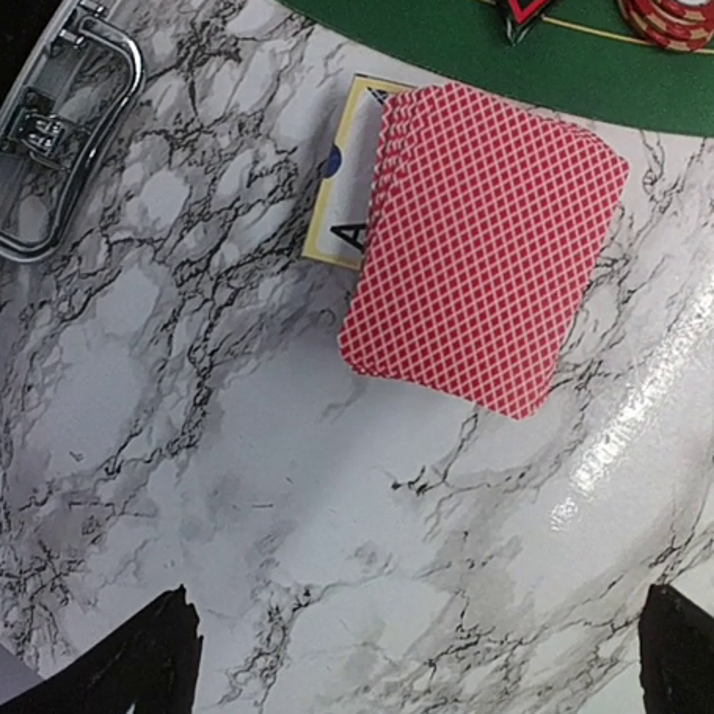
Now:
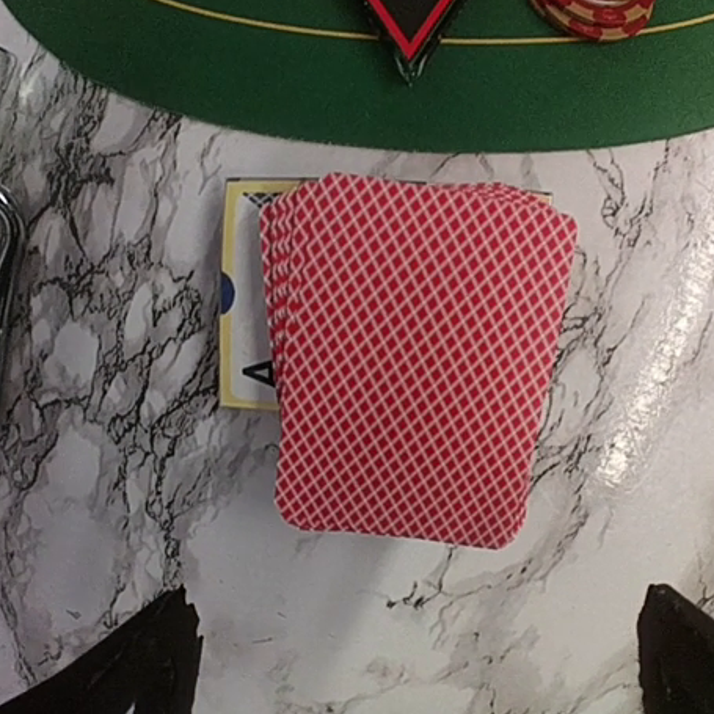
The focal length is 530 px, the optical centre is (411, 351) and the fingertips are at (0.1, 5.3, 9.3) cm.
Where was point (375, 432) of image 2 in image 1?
[441, 290]
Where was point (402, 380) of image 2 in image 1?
[474, 251]
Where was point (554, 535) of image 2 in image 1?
[555, 447]
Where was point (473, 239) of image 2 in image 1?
[550, 157]
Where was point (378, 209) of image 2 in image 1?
[483, 117]
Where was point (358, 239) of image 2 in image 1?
[463, 135]
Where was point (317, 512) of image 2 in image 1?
[374, 353]
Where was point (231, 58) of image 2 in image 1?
out of view
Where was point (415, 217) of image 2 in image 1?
[510, 130]
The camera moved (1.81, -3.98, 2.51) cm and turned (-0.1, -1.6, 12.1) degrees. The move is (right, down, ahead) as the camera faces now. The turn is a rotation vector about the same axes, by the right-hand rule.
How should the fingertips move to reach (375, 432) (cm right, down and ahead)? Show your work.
Match in image 1: (441, 290)
Lens distortion: small
Corrected for the turn = (441, 290) rotated by (0.1, 1.6, -12.1) degrees = (442, 282)
Shift in y = 282 - 432 = -150 px
Pixels from centre = 282 - 351 = -69 px
Depth = (focal length * move down - pixels from centre * move ahead) / shift = (530 * (-3.98) - (-69) * 2.51) / (-150) = (-2109.4 - (-173.19)) / (-150) = -1936.21 / (-150) = 12.9 cm
Right of the camera = (x - centre x) * depth / focal length = (375 - 411) * 12.9 / 530 = -0.9 cm
Down from the camera = (y - centre y) * depth / focal length = (432 - 351) * 12.9 / 530 = 2.0 cm
From the fingertips = (right, down, depth) - fingertips = (-0.9, 2.0, 12.9) - (0.1, 5.3, 9.3) = (-1.0, -3.3, 3.6) cm
Is that point where the fingertips would close? no
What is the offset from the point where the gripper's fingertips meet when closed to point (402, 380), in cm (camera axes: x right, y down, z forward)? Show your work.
Match in image 1: (474, 251)
Lens distortion: small
Corrected for the turn = (474, 251) rotated by (0.1, 1.6, -12.1) degrees = (466, 237)
Shift in y = 237 - 380 = -143 px
Pixels from centre = 237 - 351 = -114 px
Depth = (focal length * move down - pixels from centre * move ahead) / shift = (530 * (-3.98) - (-114) * 2.51) / (-143) = (-2109.4 - (-286.14)) / (-143) = -1823.26 / (-143) = 12.8 cm
Right of the camera = (x - centre x) * depth / focal length = (402 - 411) * 12.8 / 530 = -0.2 cm
Down from the camera = (y - centre y) * depth / focal length = (380 - 351) * 12.8 / 530 = 0.7 cm
From the fingertips = (right, down, depth) - fingertips = (-0.2, 0.7, 12.8) - (0.1, 5.3, 9.3) = (-0.3, -4.6, 3.5) cm
Is that point where the fingertips would close? no
